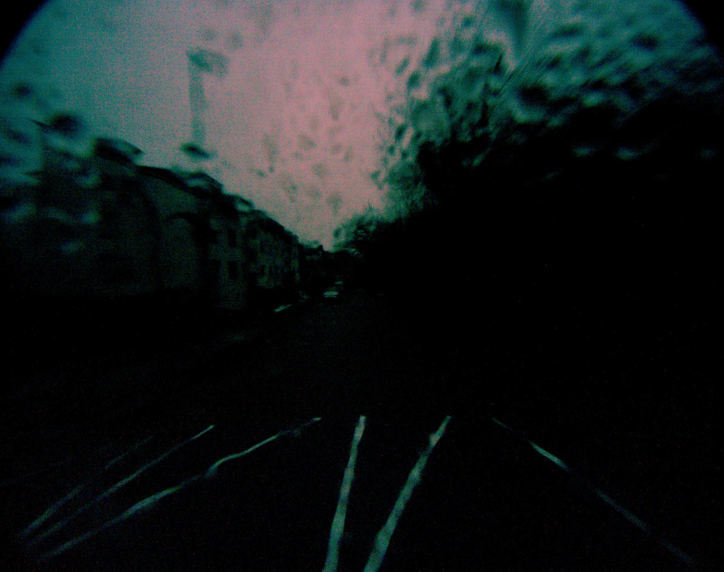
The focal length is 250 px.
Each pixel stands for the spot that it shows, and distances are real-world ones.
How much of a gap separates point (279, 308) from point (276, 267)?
726 inches

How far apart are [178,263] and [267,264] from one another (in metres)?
13.0

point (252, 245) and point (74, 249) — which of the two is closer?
point (74, 249)

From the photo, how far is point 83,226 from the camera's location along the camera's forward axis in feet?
50.9

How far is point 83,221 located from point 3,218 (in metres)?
4.65

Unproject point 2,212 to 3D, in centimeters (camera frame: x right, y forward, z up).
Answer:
(-2169, 1529, 457)

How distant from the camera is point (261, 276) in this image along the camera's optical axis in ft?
93.2

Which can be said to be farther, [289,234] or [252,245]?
[289,234]

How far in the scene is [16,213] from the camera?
15327 millimetres

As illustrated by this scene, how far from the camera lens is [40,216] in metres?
15.4

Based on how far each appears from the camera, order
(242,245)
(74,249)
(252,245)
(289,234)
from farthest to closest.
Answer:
(289,234) → (252,245) → (242,245) → (74,249)

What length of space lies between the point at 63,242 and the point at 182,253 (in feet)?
20.6

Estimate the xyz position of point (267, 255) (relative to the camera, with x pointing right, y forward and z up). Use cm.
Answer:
(-1142, 3037, 395)

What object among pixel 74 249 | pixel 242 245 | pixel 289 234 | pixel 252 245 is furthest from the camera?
pixel 289 234

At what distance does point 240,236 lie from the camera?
23.0 metres

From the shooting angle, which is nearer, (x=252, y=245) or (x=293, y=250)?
(x=252, y=245)

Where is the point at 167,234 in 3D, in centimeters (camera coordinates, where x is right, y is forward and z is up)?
(-1323, 1719, 367)

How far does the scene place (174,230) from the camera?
17.2 metres

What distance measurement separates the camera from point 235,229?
22.1 meters

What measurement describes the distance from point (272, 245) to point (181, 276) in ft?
51.4

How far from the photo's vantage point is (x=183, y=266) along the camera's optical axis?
684 inches

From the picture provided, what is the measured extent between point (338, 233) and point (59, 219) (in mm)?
61304

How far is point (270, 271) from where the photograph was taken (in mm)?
31232
